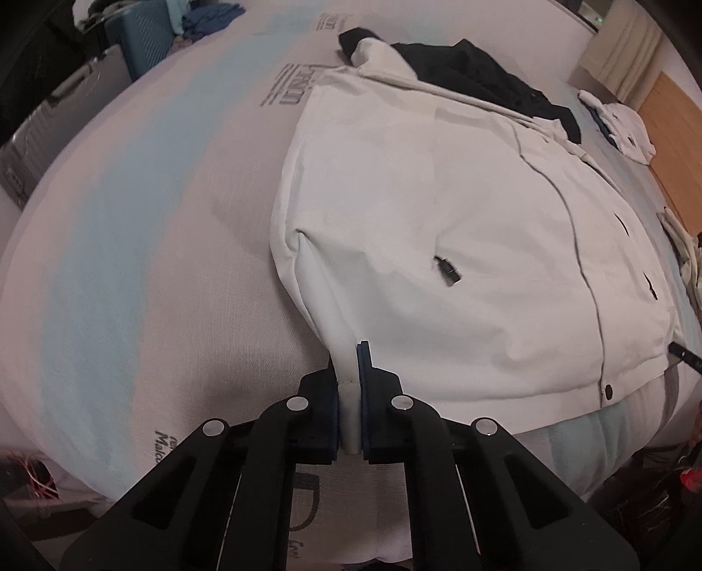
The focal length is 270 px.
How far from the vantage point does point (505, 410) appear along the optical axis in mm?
126

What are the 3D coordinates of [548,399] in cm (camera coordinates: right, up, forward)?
(13.1, -7.1, 12.9)

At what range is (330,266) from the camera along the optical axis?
0.482 ft

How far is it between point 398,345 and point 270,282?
8.4 centimetres

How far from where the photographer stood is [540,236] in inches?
7.36

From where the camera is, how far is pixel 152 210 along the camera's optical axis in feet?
0.590

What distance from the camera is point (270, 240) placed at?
15.7cm

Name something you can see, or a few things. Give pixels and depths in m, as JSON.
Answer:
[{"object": "white jacket", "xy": [439, 229], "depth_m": 0.174}, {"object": "mattress", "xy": [153, 229], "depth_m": 0.172}]

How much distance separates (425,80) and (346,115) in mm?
212

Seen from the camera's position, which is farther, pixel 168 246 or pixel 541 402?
pixel 168 246

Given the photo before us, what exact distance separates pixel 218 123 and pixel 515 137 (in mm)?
390

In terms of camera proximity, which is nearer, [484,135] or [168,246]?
[168,246]

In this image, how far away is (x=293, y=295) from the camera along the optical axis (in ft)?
0.444

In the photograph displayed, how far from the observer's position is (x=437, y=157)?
8.69 inches

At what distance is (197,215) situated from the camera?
180 millimetres

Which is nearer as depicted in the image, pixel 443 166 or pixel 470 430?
pixel 470 430

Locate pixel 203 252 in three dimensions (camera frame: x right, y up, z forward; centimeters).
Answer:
(-10.0, 2.6, 16.7)

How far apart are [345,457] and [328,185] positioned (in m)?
0.165
